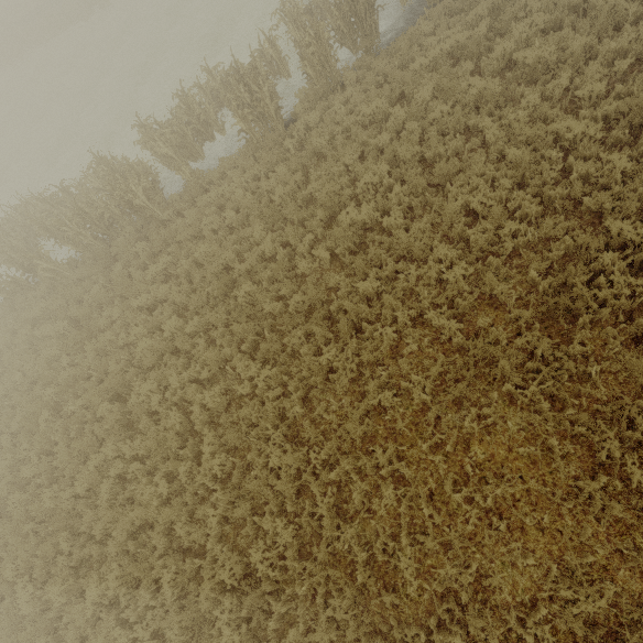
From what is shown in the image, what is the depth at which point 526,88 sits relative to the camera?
838cm

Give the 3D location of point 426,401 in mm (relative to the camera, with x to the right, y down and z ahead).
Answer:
(2008, 1522, 6663)

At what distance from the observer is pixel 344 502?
21.9 feet

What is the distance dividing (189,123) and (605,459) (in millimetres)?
15576

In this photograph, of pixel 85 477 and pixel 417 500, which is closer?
pixel 417 500

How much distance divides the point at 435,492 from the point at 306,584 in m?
2.78

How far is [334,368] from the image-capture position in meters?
7.62

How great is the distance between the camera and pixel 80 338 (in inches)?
459

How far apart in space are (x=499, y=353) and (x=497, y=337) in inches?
24.5

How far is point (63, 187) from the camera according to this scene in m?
14.9

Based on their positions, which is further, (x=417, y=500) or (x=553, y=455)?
(x=417, y=500)

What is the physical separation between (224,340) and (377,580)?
6188 mm

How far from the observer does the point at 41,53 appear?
32.4m

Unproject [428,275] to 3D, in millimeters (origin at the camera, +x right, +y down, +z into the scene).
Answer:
(2392, -1014, 7793)

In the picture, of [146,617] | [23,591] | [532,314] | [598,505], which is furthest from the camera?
[23,591]

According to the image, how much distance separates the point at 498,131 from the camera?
8.01 meters

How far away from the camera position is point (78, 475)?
9240mm

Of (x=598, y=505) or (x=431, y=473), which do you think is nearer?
(x=598, y=505)

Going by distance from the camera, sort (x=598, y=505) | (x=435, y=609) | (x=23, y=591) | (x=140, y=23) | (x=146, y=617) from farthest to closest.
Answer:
(x=140, y=23) > (x=23, y=591) > (x=146, y=617) > (x=435, y=609) > (x=598, y=505)

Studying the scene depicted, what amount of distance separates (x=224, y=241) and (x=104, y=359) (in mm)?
5121

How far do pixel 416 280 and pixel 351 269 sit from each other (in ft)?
4.86

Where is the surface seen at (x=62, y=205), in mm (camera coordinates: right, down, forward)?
(-10904, -4886, 15084)

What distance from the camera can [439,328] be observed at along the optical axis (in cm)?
723
